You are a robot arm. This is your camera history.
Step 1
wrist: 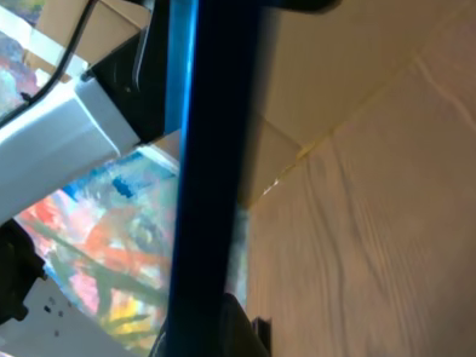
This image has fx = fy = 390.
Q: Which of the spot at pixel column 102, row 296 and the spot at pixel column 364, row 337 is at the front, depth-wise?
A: The spot at pixel column 364, row 337, I think.
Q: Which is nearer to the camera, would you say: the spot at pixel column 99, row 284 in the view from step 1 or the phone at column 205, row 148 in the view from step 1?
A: I'd say the phone at column 205, row 148 in the view from step 1.
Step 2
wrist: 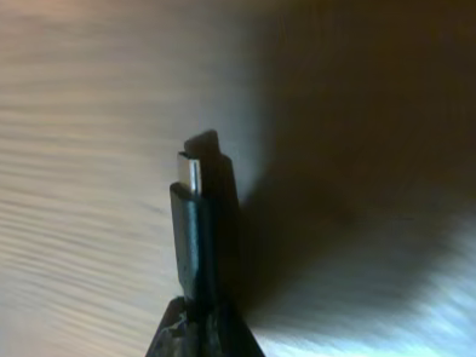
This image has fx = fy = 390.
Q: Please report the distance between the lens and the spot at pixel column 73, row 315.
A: The depth is 12.4 cm.
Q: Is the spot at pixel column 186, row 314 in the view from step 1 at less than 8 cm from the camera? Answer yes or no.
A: Yes
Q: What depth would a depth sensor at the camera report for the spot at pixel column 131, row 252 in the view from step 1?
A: 108.9 cm, roughly.
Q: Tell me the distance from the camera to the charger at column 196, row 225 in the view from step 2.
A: 7.9 cm from the camera.
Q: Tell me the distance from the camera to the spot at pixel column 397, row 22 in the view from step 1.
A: Its depth is about 71.9 cm.
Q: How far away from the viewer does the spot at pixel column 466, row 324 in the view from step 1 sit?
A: Around 38.0 cm.
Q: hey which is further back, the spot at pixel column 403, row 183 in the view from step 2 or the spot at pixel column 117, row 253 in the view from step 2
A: The spot at pixel column 117, row 253 in the view from step 2 is the more distant one.
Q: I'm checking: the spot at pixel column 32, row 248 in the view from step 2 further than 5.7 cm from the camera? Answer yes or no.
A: Yes
